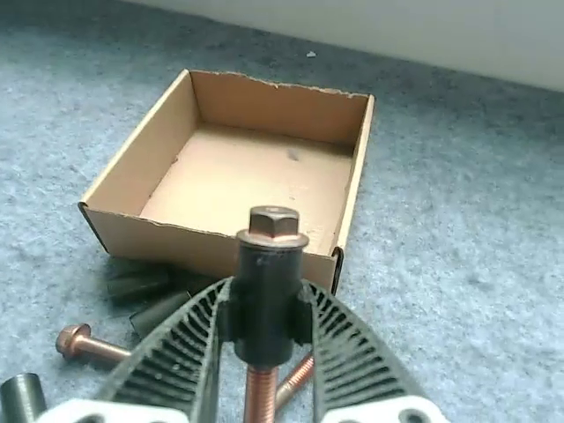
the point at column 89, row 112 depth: 36.3 centimeters
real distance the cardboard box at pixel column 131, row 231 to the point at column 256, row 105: 15.2 centimeters
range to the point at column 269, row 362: 11.6 centimeters
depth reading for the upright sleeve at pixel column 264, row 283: 11.0 centimeters
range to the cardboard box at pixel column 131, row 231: 22.8 centimeters
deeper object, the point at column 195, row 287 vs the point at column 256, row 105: The point at column 256, row 105
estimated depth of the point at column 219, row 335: 10.6 centimeters
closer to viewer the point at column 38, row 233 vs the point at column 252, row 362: The point at column 252, row 362
